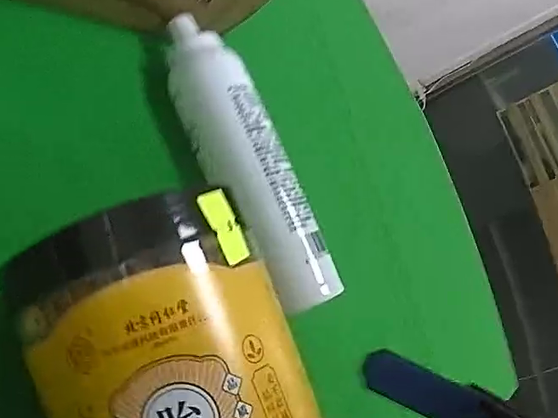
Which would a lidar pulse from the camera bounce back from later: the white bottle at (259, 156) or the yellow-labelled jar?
The white bottle
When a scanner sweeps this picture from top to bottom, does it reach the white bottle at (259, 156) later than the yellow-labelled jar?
No
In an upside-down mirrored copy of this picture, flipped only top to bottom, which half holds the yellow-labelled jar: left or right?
Left
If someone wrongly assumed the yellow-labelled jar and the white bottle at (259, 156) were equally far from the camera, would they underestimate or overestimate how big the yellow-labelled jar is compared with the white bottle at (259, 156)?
Overestimate
